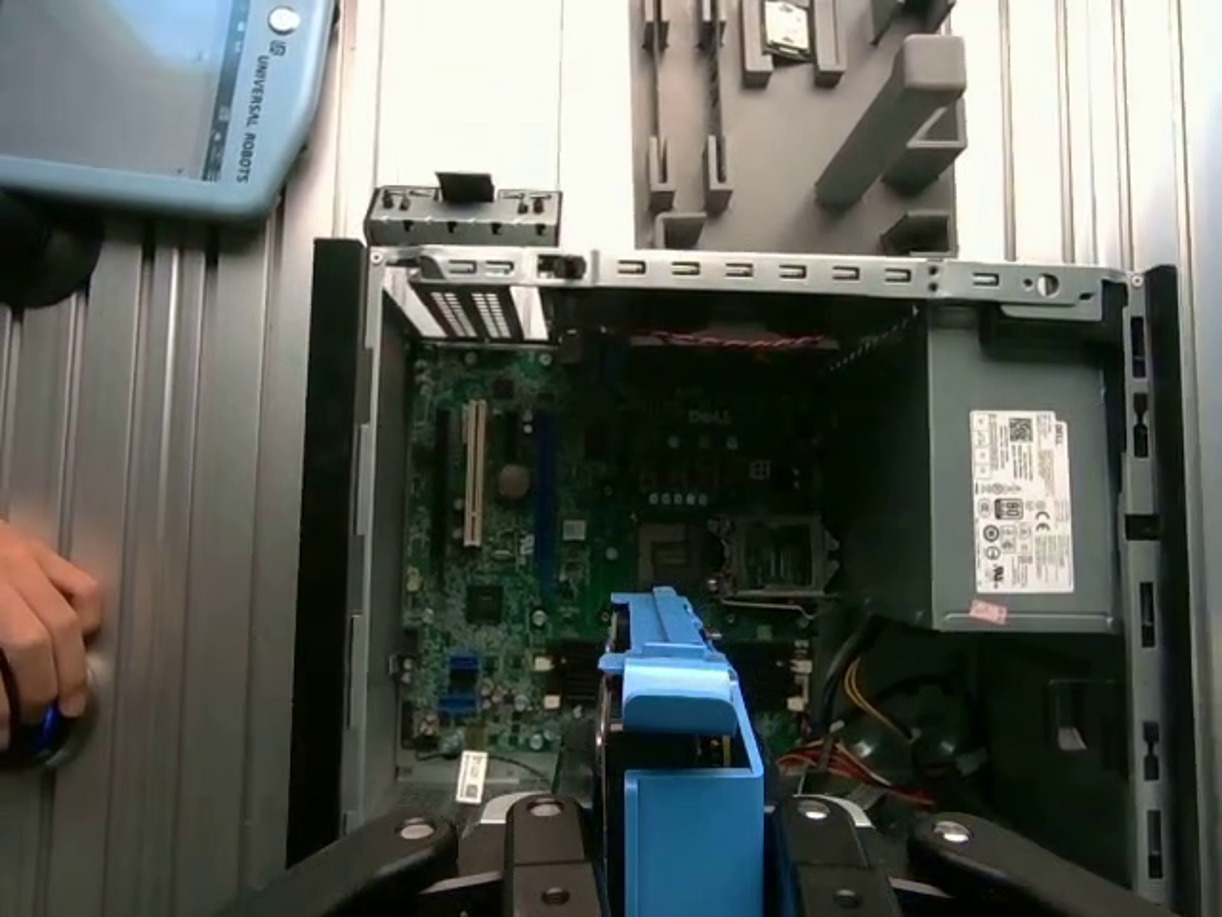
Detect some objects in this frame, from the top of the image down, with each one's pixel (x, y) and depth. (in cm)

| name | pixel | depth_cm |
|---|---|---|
| light blue tablet | [180, 107] | 45.0 |
| green computer motherboard | [543, 488] | 45.1 |
| grey power supply unit | [988, 491] | 31.7 |

